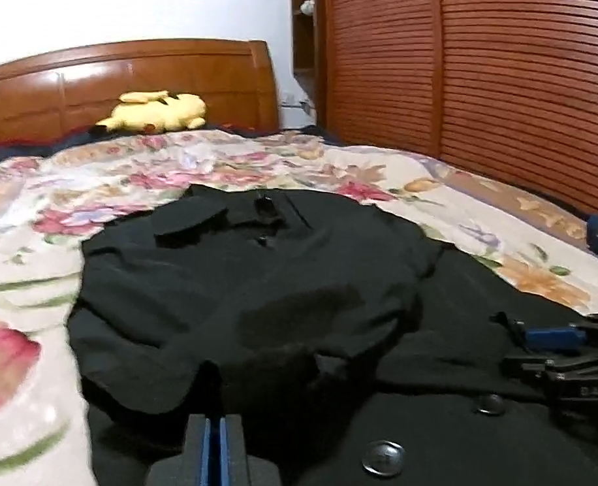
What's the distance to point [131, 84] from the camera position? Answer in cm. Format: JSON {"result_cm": 156.8}
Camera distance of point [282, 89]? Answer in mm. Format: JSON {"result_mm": 1981}
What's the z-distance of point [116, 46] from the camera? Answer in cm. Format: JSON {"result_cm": 152.6}
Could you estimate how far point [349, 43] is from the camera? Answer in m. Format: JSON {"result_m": 1.499}
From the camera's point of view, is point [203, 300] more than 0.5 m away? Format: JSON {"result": false}
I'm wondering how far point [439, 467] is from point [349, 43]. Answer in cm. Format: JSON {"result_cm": 162.6}
